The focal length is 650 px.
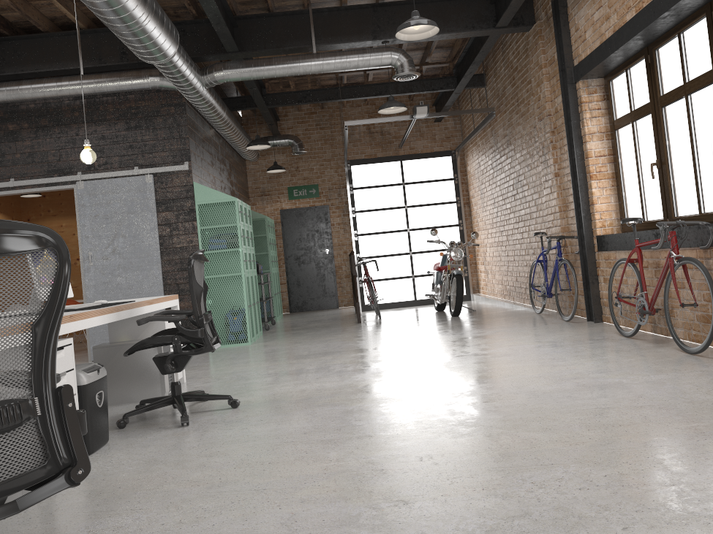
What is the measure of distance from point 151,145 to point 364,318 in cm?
470

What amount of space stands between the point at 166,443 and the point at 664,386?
2852mm

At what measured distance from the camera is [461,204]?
13095 millimetres

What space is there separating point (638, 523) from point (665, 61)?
466 centimetres

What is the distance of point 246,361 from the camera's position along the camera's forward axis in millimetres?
6593

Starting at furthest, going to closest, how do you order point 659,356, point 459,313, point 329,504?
point 459,313, point 659,356, point 329,504

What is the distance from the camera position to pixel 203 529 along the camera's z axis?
236cm

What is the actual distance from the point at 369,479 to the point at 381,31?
21.0 ft

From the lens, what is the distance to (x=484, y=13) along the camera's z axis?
7885 millimetres

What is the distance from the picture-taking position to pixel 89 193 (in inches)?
315

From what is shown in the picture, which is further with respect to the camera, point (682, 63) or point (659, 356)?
point (682, 63)

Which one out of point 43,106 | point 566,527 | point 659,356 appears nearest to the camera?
point 566,527

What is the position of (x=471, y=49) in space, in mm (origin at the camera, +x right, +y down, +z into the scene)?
(1690, -3207, 9403)

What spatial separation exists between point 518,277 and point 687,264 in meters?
5.01

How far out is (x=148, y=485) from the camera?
293 centimetres

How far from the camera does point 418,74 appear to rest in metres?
7.53

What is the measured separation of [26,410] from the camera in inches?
62.1

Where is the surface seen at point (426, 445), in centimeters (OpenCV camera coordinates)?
(33, 84, 311)

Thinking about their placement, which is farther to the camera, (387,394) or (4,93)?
(4,93)

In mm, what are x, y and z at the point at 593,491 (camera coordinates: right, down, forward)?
(844, 799, 2345)

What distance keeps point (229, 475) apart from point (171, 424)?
50.3 inches

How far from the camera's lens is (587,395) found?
12.3 feet

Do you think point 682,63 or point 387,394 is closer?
point 387,394
